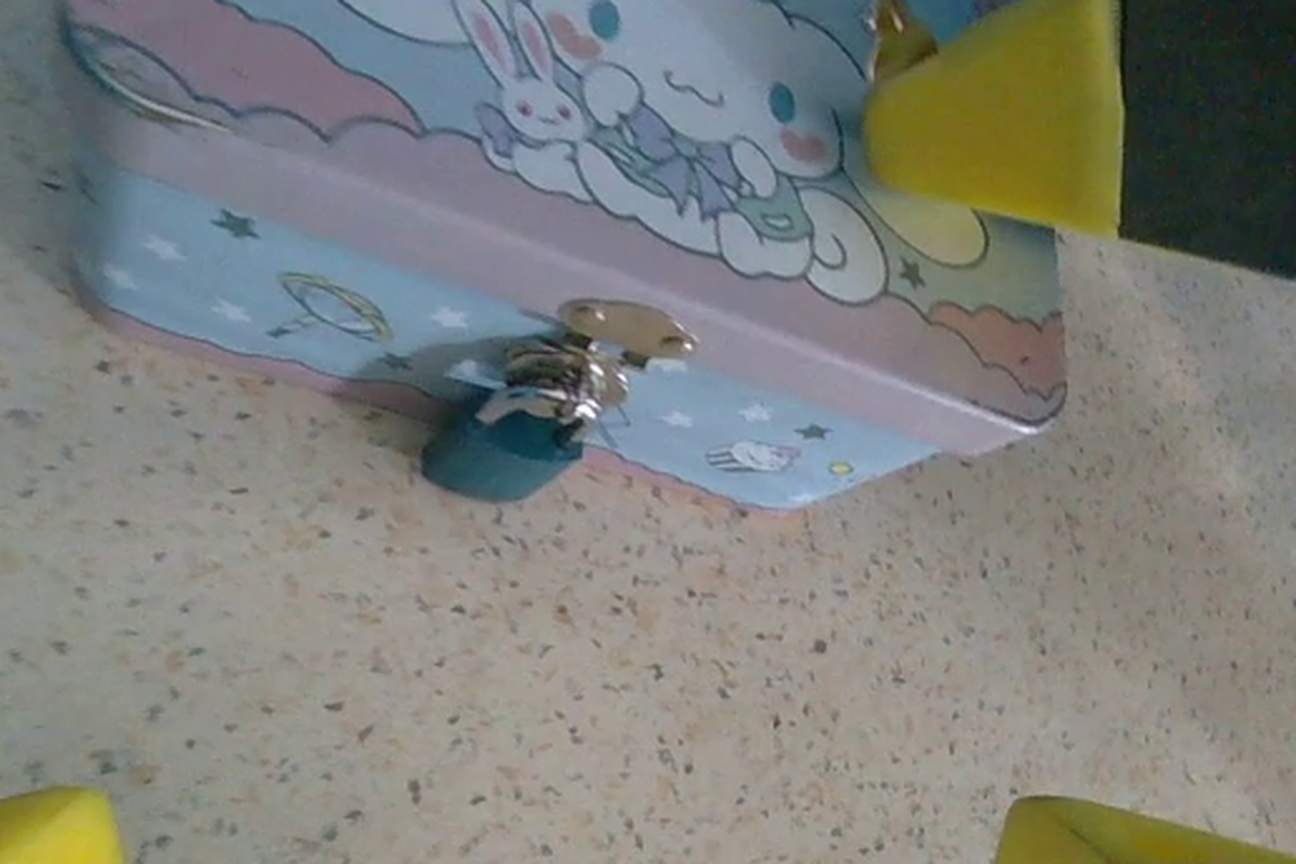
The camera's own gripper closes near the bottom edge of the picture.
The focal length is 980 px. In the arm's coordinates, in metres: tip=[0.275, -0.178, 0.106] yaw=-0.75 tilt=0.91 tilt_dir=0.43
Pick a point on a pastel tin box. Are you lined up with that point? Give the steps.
Pastel tin box: pixel (370, 164)
Going straight down, the gripper lands at: (321, 838)
Gap right in the picture ≈ -0.020 m, after correcting for the viewing angle (in raw pixels, the point is right of the landing spot)
Gap up in the picture ≈ 0.084 m
Picture right, in the arm's axes = (cos(yaw), sin(yaw)) = (cos(-0.75), sin(-0.75)) = (0.732, -0.682)
Picture up, in the arm's axes = (-sin(yaw), cos(yaw)) = (0.682, 0.732)
Move = gap right × picture right + gap up × picture up = -0.020 × (0.732, -0.682) + 0.084 × (0.682, 0.732) = (0.043, 0.075) m
Target = tip + move = (0.275, -0.178) + (0.043, 0.075) = (0.318, -0.103) m
Distance to move = √(0.043² + 0.075²) = 0.086 m
Lined up (within 0.02 m)? 0.086 ≥ 0.02, so no
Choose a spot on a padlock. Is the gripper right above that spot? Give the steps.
Padlock: pixel (498, 450)
Going straight down, the gripper lands at: (321, 838)
Gap right in the picture ≈ 0.020 m
Gap up in the picture ≈ 0.068 m
Picture right, in the arm's axes = (cos(yaw), sin(yaw)) = (cos(-0.75), sin(-0.75)) = (0.732, -0.682)
Picture up, in the arm's axes = (-sin(yaw), cos(yaw)) = (0.682, 0.732)
Move = gap right × picture right + gap up × picture up = 0.020 × (0.732, -0.682) + 0.068 × (0.682, 0.732) = (0.061, 0.036) m
Target = tip + move = (0.275, -0.178) + (0.061, 0.036) = (0.336, -0.142) m
Distance to move = √(0.061² + 0.036²) = 0.071 m
Lined up (within 0.02 m)? 0.071 ≥ 0.02, so no
